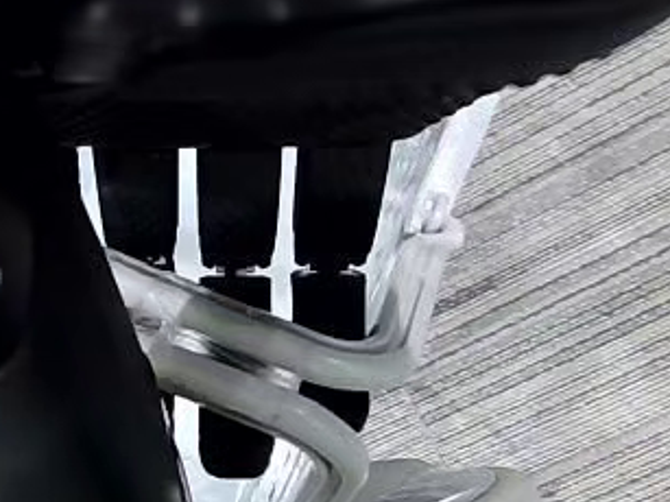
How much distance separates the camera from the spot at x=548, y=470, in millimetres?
The spot at x=548, y=470 sits about 565 mm away.

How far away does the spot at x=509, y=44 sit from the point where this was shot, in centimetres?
I'd estimate 6 cm.

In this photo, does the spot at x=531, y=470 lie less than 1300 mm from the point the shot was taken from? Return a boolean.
true

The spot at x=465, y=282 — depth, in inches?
I'd estimate 24 in.

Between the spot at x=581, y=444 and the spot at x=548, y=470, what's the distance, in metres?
0.03 m

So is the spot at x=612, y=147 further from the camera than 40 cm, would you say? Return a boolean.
true

